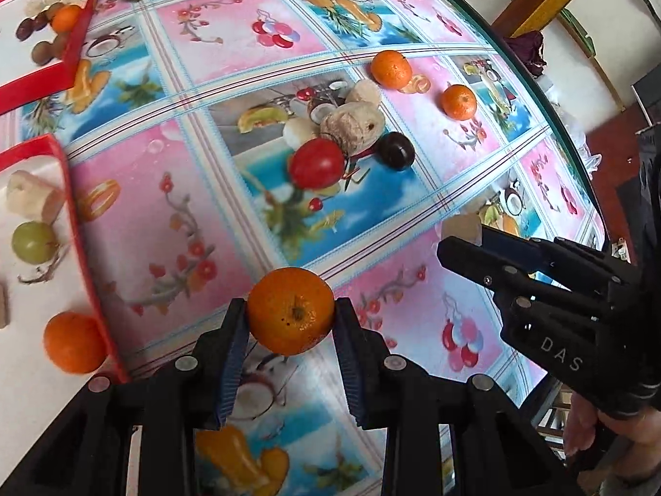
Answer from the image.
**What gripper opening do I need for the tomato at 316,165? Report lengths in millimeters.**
35

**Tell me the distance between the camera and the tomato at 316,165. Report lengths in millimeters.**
172

